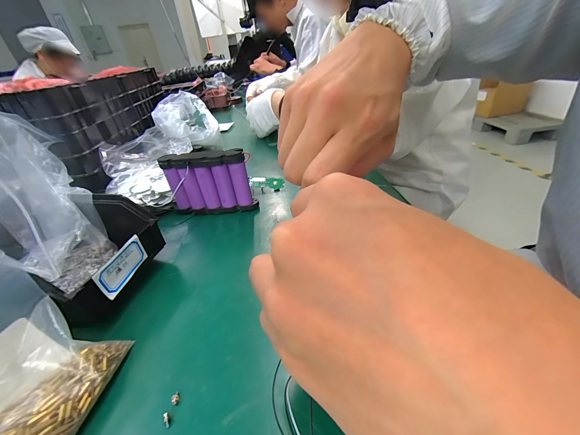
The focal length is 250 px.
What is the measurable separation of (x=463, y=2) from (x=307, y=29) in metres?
1.016

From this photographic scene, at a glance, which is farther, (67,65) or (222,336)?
(67,65)

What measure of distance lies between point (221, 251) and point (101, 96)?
414mm

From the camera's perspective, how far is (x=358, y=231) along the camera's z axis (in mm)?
75

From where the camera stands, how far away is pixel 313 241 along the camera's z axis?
77mm

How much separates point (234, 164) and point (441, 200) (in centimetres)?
55.8

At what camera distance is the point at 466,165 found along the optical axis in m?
0.674

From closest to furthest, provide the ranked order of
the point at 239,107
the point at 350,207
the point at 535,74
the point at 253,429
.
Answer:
the point at 350,207 < the point at 253,429 < the point at 535,74 < the point at 239,107

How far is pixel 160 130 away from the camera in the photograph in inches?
21.01

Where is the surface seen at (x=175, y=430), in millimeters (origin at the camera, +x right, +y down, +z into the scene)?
(-67, 126, 150)

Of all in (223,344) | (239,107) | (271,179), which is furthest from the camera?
(239,107)

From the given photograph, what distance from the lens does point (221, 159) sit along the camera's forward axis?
0.309 m

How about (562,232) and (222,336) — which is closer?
(222,336)

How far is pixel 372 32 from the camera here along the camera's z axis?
0.193 metres

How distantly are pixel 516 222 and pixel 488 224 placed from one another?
194mm

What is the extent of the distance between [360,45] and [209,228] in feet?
0.839

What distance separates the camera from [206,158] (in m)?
0.308

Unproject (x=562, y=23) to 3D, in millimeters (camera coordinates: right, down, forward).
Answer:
(238, -170, 222)

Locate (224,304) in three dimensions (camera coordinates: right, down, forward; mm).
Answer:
(-58, 77, 222)

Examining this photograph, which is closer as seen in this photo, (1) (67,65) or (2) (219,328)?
(2) (219,328)

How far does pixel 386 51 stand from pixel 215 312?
242 mm

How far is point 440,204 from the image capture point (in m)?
0.643

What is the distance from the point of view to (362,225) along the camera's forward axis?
2.99 inches
